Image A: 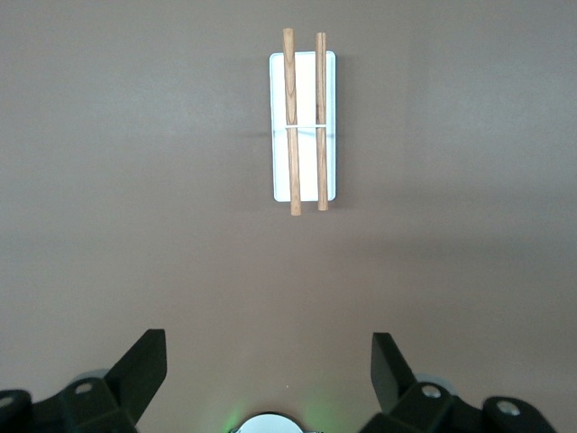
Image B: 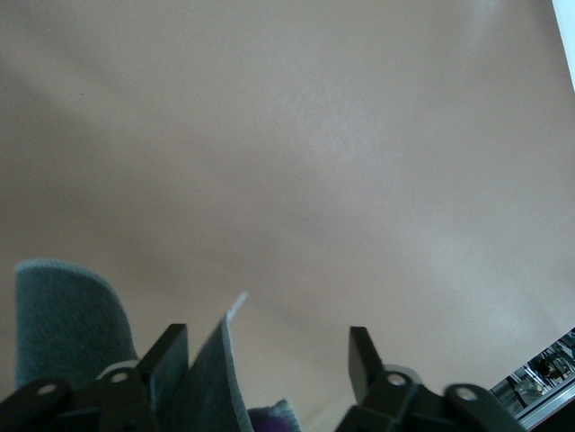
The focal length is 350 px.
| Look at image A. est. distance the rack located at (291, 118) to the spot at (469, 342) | 53.2cm |
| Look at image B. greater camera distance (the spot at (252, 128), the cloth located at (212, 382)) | the spot at (252, 128) |
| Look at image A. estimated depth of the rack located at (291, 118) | 45.4cm |
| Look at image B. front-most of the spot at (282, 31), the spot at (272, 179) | the spot at (282, 31) |
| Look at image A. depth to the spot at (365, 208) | 60.8cm |
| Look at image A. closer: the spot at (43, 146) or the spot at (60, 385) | the spot at (43, 146) |
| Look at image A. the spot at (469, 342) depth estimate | 65.4cm |
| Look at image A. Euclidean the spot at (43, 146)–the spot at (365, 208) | 57.2cm |
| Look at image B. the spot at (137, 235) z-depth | 47.2cm |
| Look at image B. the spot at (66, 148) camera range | 39.3cm |
